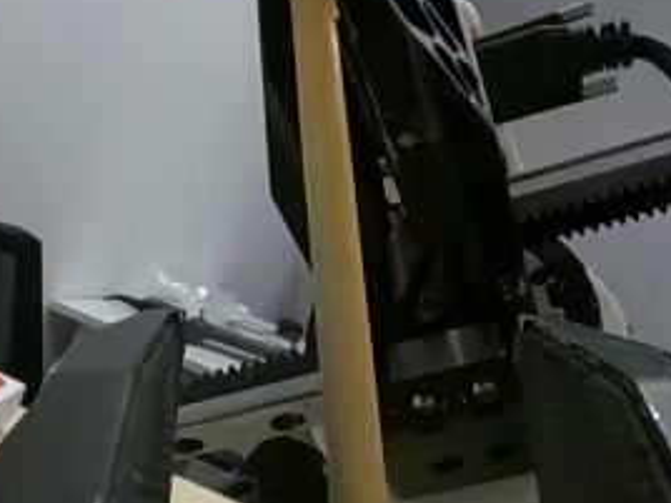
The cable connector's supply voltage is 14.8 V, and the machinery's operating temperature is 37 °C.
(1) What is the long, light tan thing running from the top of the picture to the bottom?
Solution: It looks like a wooden stick or rod.
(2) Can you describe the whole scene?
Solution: A close-up view shows a tan wooden stick standing in front of black and metal machinery, with dark gripper fingers at the lower left and right. Toothed black strips and a cable connector can be seen on the machinery. Behind it are a plain grey wall and some clear plastic and pale items.
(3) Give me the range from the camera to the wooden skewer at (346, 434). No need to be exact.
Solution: 10 centimeters
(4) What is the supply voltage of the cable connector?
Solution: 14.8 V
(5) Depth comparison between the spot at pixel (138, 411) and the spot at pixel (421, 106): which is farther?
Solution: the spot at pixel (421, 106)
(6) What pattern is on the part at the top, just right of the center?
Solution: It has a honeycomb-like pattern of dark cells separated by pale lines.
